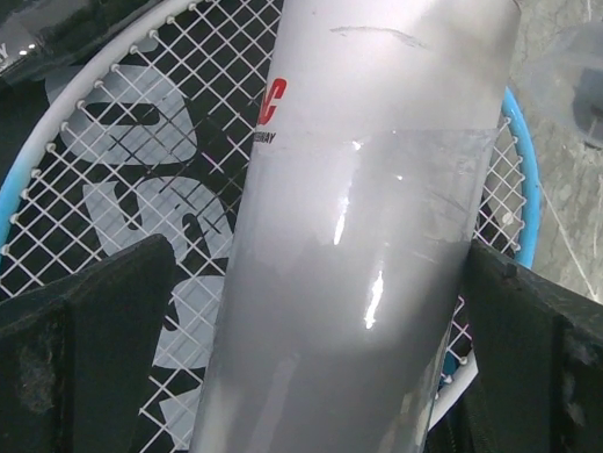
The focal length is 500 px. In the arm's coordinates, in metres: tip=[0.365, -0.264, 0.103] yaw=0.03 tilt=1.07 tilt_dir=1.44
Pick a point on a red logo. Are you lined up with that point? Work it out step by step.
Red logo: at (277, 87)
Spot straight below the gripper: (315, 245)
Gap right in the picture ≈ -0.018 m
Gap up in the picture ≈ 0.036 m
Picture right, in the arm's axes = (cos(yaw), sin(yaw)) = (cos(0.03), sin(0.03)) = (1.000, 0.030)
Picture up, in the arm's axes = (-sin(yaw), cos(yaw)) = (-0.030, 1.000)
Move = gap right * picture right + gap up * picture up = -0.018 * (1.000, 0.030) + 0.036 * (-0.030, 1.000) = (-0.019, 0.035) m
Goal = tip + move = (0.365, -0.264) + (-0.019, 0.035) = (0.346, -0.229) m
Length of the move = sqrt((-0.019)^2 + 0.035^2) = 0.040 m
Lined up (within 0.02 m)? 0.040 >= 0.02, so no
